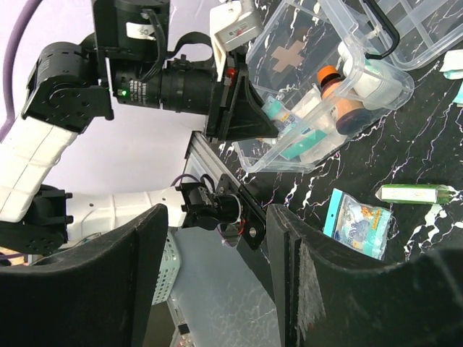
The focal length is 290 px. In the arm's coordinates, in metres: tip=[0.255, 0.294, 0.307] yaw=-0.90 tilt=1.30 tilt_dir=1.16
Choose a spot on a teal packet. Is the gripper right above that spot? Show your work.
Teal packet: pixel (357, 224)
Going straight down, the gripper lands at: (449, 210)
Error right in the image ≈ -0.101 m
Error up in the image ≈ -0.017 m
Image right, in the arm's axes = (cos(yaw), sin(yaw)) = (cos(-0.90), sin(-0.90)) = (0.622, -0.783)
Image up, in the arm's axes = (-sin(yaw), cos(yaw)) = (0.783, 0.622)
Move = error right * image right + error up * image up = -0.101 * (0.622, -0.783) + (-0.017) * (0.783, 0.622) = (-0.076, 0.069) m
Target = tip + move = (0.255, 0.294) + (-0.076, 0.069) = (0.179, 0.363) m
Length of the move = sqrt((-0.076)^2 + 0.069^2) = 0.103 m
Lined up (within 0.02 m)? 0.103 >= 0.02, so no
